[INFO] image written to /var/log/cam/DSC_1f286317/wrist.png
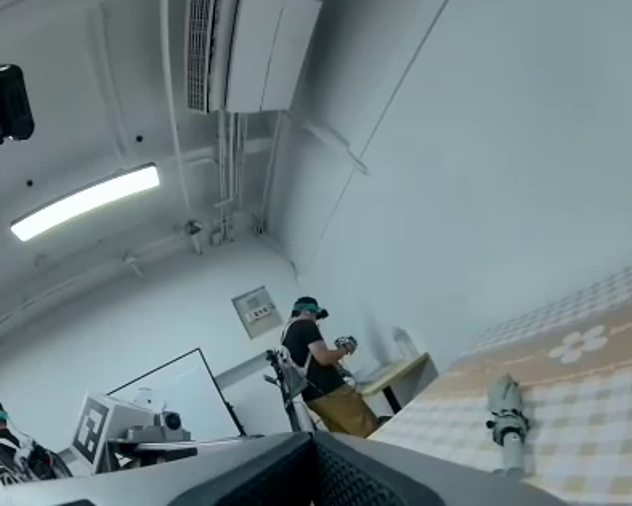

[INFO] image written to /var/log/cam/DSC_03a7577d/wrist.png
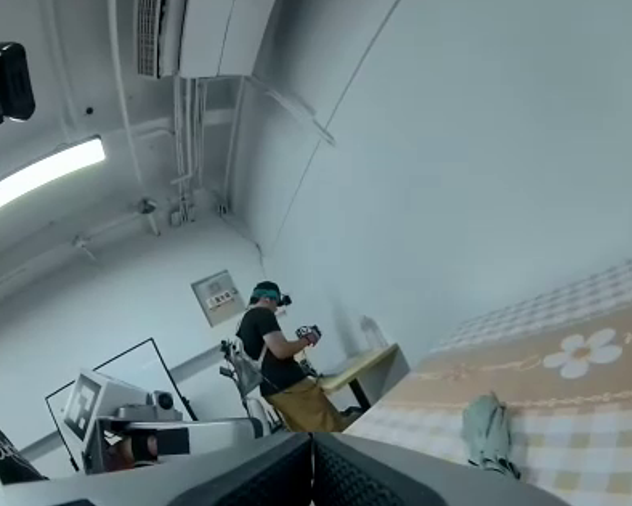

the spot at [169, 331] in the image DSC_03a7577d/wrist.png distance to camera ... 87 inches
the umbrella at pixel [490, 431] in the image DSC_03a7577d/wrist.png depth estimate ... 10 inches
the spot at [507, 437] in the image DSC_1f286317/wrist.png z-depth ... 11 inches
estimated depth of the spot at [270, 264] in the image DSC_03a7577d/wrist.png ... 114 inches
